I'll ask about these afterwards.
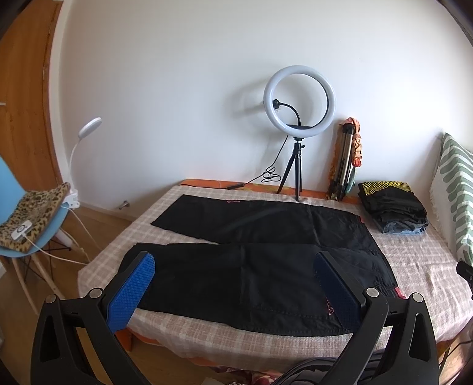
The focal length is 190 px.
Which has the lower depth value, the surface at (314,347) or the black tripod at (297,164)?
the surface at (314,347)
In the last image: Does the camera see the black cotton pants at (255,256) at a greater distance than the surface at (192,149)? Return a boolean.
false
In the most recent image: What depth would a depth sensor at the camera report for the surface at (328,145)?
66.1 cm
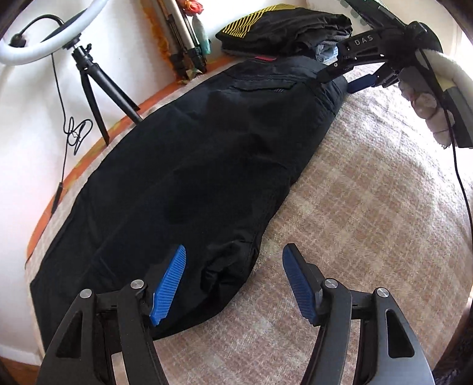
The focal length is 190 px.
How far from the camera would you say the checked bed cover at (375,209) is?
13.3 cm
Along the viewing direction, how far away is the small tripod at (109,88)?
23.4 cm
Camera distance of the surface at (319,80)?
18.8 cm
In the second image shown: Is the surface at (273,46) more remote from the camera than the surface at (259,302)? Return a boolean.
true
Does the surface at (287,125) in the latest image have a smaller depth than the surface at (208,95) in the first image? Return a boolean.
true
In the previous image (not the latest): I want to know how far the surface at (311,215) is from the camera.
56.8 cm
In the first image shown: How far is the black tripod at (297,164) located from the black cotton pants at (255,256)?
39.1 cm
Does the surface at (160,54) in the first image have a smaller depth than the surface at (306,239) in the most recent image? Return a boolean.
false
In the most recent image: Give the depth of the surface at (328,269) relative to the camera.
12.0 cm
